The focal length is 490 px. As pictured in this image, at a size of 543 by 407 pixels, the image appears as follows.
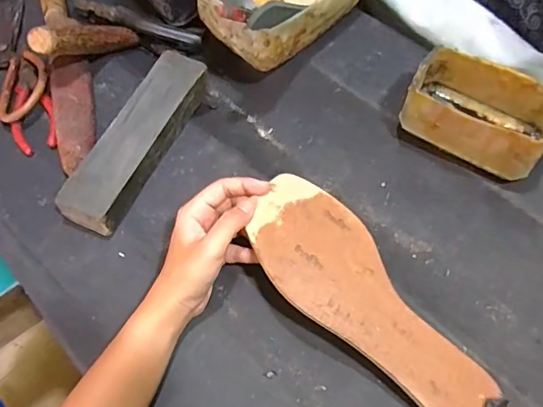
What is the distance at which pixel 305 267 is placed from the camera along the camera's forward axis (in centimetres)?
37.2

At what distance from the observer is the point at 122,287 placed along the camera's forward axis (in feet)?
1.39

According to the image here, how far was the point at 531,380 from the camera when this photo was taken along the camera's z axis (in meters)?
0.41

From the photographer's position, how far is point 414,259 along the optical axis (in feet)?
1.51

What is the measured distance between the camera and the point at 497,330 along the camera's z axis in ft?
1.40

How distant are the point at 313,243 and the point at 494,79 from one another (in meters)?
0.24

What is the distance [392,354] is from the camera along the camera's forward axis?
0.36 metres

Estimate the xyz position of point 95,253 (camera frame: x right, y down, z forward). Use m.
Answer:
(-0.155, 0.044, 0.430)

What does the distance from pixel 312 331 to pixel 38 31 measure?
14.17 inches

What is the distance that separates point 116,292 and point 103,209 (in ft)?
0.24

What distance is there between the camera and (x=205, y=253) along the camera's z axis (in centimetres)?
36.1

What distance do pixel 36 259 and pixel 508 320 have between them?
414 millimetres

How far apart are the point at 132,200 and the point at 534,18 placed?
1.638ft

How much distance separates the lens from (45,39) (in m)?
0.45

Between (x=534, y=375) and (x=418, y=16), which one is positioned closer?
(x=534, y=375)

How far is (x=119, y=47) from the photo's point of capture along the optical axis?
1.789 feet

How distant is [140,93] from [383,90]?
24.7 centimetres

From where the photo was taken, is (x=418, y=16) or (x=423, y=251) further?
(x=418, y=16)

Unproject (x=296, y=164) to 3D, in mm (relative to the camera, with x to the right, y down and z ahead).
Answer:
(27, -41, 521)

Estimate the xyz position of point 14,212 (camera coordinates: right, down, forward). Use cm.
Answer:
(-23.7, 0.9, 44.7)

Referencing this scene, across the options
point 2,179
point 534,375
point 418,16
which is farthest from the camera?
point 418,16

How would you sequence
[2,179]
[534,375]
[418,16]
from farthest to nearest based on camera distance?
[418,16], [2,179], [534,375]

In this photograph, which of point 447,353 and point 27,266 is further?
point 27,266
